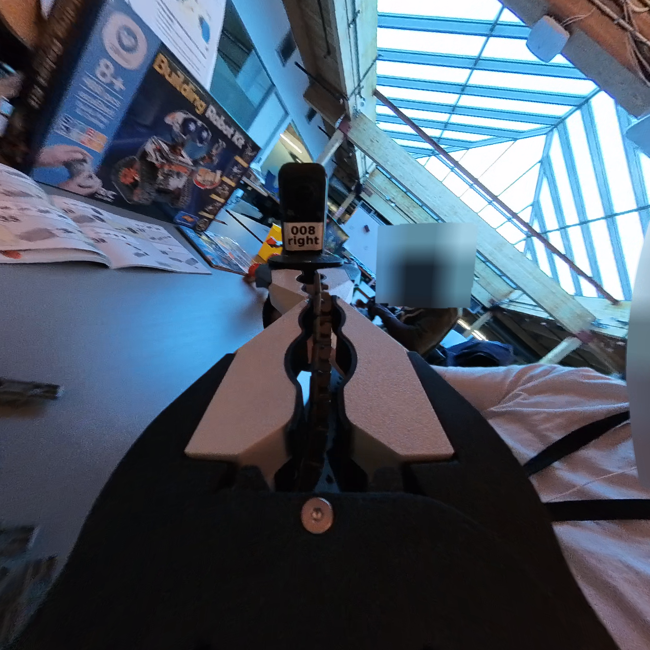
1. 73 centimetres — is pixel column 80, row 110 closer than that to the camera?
Yes
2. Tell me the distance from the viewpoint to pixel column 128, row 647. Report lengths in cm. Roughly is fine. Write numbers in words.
Four centimetres
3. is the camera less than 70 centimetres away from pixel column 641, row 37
No
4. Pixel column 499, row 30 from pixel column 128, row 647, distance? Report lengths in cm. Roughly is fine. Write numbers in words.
Six hundred seventy-three centimetres
